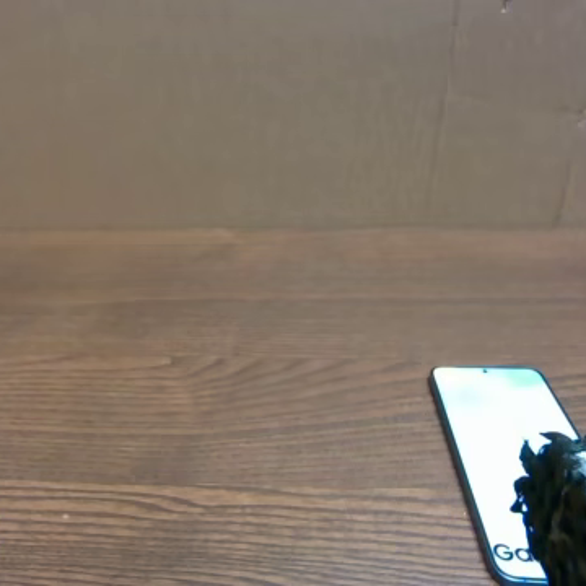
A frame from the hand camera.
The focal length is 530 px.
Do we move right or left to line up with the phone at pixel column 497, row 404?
Right.
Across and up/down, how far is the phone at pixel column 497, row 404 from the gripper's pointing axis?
Right: 164 mm, down: 140 mm.
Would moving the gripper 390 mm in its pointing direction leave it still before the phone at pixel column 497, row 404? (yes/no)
No.
